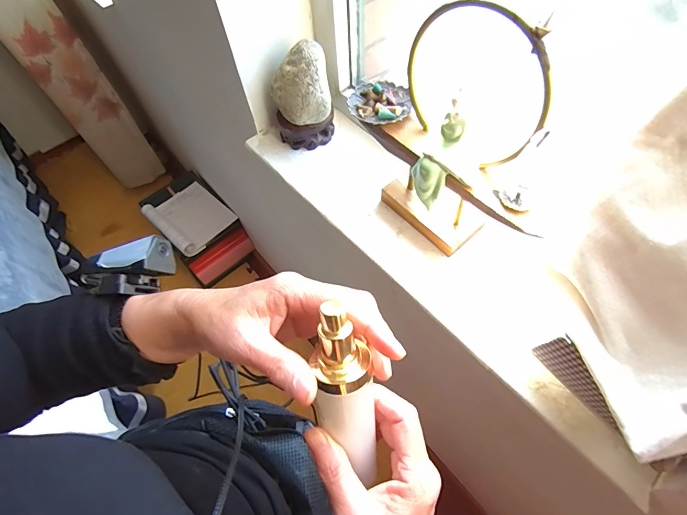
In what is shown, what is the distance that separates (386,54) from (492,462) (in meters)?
1.085

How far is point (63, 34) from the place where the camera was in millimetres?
1137

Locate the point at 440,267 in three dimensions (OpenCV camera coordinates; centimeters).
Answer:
(12.7, 1.3, 47.4)

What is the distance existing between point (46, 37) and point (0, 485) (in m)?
1.414

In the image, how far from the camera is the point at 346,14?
509 millimetres

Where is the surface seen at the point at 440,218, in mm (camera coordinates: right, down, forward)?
(128, -52, 482)

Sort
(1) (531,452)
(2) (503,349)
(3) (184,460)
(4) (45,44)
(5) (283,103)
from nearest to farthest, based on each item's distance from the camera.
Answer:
(3) (184,460) → (2) (503,349) → (5) (283,103) → (1) (531,452) → (4) (45,44)

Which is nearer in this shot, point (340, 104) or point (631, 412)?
point (631, 412)

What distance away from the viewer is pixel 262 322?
23.3 centimetres

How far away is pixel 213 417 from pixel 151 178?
1647 millimetres

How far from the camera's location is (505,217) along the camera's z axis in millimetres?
369

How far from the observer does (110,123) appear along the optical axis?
4.653 ft

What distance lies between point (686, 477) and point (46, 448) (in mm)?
490

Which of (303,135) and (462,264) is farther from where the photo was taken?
(303,135)

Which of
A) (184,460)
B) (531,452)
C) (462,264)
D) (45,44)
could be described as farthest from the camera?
(45,44)

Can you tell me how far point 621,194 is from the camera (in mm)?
284

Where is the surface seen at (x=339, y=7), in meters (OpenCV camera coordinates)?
(-0.005, -0.341, 0.493)

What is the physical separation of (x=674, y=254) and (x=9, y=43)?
163.5 centimetres

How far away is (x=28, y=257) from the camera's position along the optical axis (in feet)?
3.355

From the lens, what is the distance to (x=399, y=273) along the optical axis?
47.6 cm

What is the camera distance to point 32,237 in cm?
110.6

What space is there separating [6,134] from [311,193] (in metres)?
1.763

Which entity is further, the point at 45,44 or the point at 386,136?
the point at 45,44
